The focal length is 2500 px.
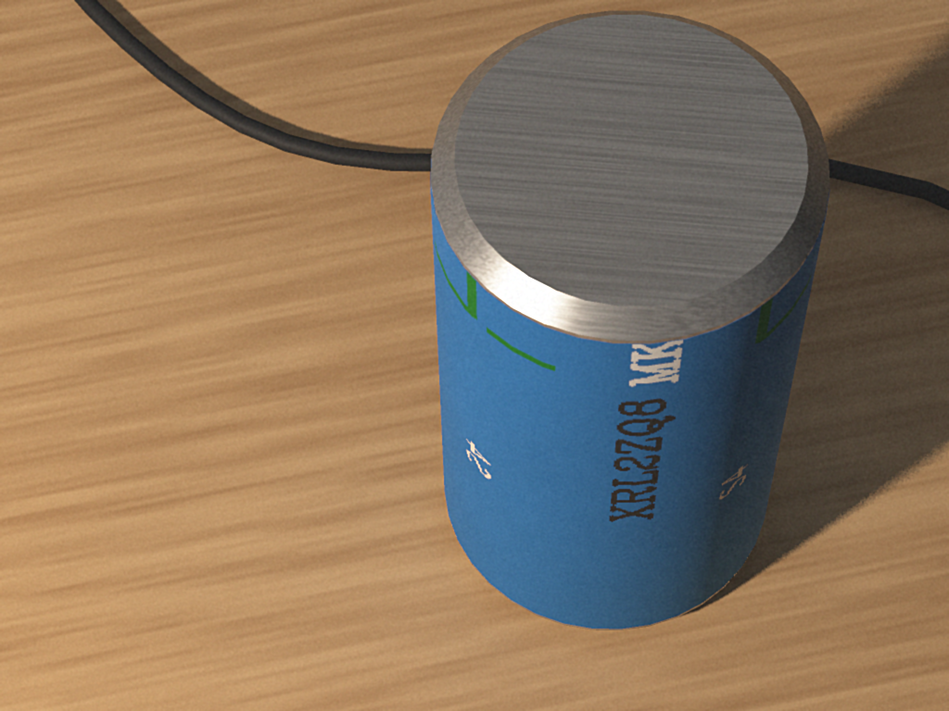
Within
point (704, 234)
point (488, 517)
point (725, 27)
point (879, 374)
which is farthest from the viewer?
point (725, 27)

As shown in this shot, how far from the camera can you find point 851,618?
1.645 feet

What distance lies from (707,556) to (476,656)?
53 millimetres

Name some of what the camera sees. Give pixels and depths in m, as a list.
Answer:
- can (620, 309): 0.396 m

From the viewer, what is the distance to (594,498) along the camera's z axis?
44.7 cm

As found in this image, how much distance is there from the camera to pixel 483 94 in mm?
417

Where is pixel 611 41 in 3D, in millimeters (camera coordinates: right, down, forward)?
(23, -53, 422)

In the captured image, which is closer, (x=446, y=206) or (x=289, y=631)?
(x=446, y=206)

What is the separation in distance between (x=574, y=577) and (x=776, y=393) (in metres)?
0.061

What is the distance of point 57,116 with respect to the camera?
56.5 cm

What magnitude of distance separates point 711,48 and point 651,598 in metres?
0.118

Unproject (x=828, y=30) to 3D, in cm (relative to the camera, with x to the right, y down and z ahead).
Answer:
(8.1, -7.5, 57.5)

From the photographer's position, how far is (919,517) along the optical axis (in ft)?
1.682

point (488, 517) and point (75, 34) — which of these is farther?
point (75, 34)

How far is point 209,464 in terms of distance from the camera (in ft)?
1.708

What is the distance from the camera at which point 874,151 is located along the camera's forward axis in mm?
558

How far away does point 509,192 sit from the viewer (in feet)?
1.336

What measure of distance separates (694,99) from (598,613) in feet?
0.390
